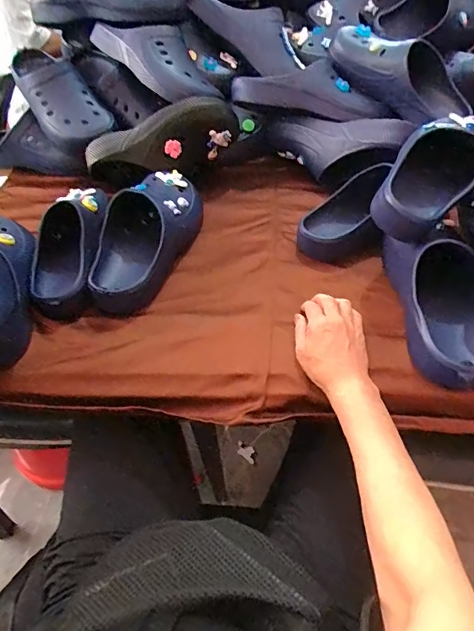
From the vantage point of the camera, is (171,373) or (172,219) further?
(172,219)

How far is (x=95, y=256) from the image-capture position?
0.61 m

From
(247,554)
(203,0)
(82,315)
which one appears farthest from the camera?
(203,0)

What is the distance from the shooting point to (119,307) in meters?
0.56

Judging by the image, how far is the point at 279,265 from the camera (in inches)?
24.10

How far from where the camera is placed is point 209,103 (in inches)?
29.03

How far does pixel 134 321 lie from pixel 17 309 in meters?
0.14

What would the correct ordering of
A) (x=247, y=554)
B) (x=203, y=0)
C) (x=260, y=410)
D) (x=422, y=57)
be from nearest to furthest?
1. (x=247, y=554)
2. (x=260, y=410)
3. (x=422, y=57)
4. (x=203, y=0)

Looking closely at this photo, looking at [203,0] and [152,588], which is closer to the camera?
[152,588]

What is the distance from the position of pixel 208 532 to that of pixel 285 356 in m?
0.21

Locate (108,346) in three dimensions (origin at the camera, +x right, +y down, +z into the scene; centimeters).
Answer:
(-15.9, 3.9, 53.1)

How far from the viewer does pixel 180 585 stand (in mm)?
335

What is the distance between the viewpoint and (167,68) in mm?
785

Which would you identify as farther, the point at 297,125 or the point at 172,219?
the point at 297,125

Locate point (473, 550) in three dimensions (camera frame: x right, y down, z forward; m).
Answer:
(0.505, 0.502, 0.917)

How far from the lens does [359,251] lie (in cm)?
62.5

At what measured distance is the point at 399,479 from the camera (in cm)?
36.6

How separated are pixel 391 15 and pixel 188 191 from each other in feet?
1.87

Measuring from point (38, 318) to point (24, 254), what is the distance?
0.350ft

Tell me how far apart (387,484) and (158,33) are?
2.759 feet

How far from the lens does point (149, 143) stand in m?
0.74

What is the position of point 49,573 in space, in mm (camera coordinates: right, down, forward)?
(-199, 274, 457)

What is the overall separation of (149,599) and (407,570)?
7.61 inches
